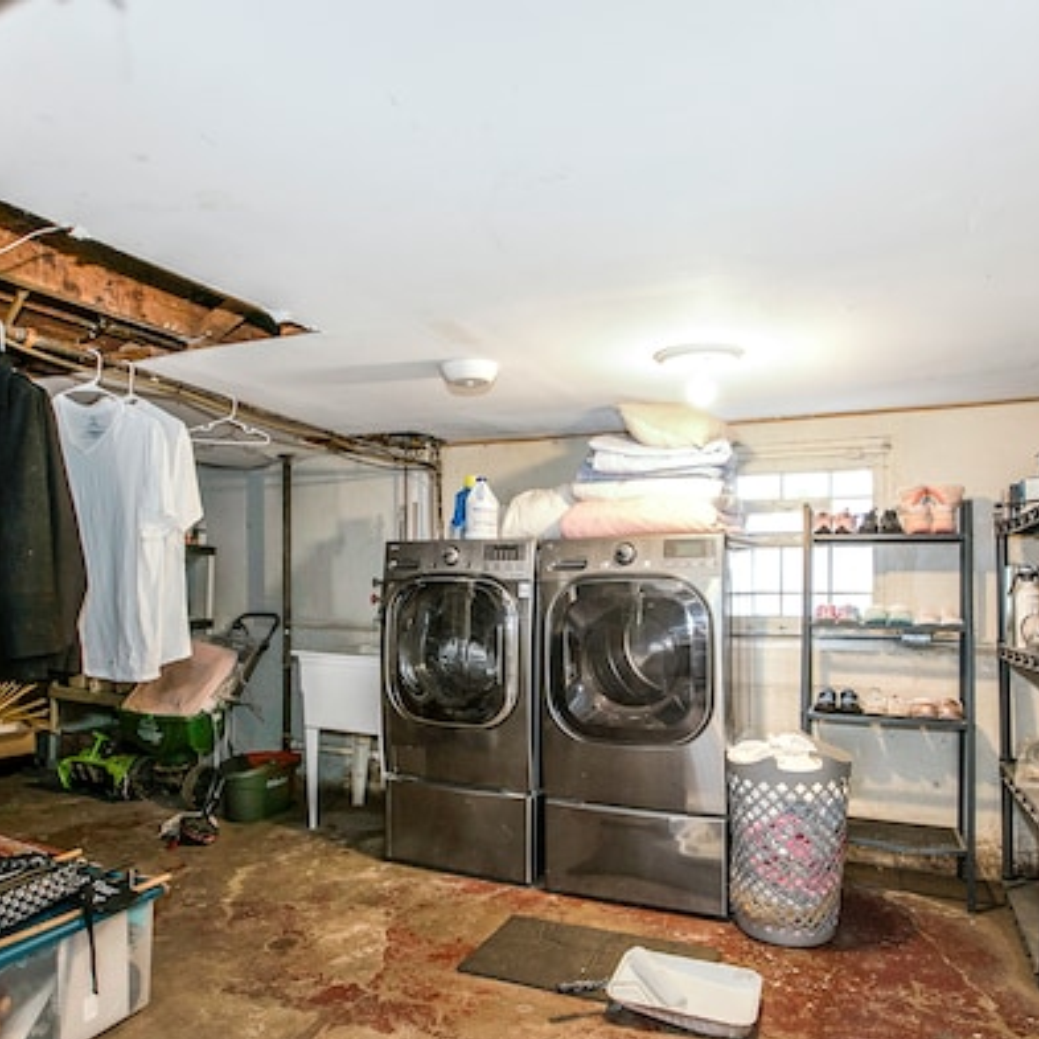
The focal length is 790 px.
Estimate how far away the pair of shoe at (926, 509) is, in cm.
343.2
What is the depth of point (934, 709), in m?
3.369
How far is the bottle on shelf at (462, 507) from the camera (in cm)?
386.3
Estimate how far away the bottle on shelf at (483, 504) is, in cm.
375.4
